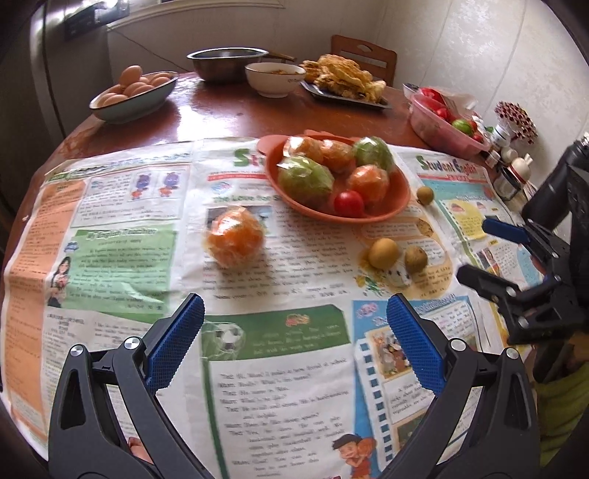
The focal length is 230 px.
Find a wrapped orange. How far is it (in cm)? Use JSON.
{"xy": [236, 241], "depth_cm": 14.6}
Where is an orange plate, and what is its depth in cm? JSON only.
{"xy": [394, 206], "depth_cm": 21.2}
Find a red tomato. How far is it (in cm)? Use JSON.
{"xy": [349, 203], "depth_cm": 19.4}
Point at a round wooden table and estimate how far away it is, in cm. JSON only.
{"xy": [221, 118], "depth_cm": 30.4}
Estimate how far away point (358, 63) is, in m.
0.918
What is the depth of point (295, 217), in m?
0.205
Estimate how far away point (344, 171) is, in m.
0.241
